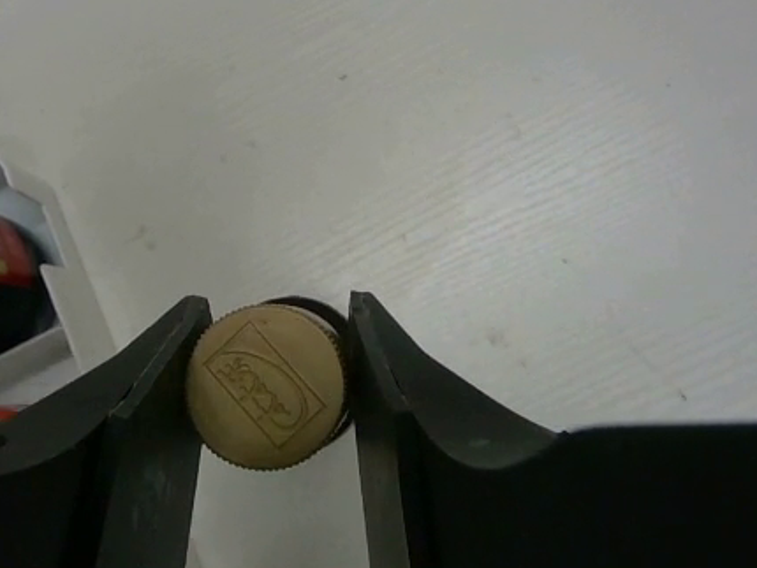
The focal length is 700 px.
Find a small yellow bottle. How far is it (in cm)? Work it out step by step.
Location: (264, 389)
Edge pixels: (261, 302), (270, 471)
Span in the image = √((270 − 261)² + (471 − 302)²) = 169 px
Actual span ≈ 2.8 cm
Distance from the camera = focal length × actual span ÷ span in the image = 700 × 2.8 ÷ 169 = 11.6 cm
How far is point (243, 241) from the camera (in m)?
0.280
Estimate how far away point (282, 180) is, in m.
0.284
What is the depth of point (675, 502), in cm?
3.1
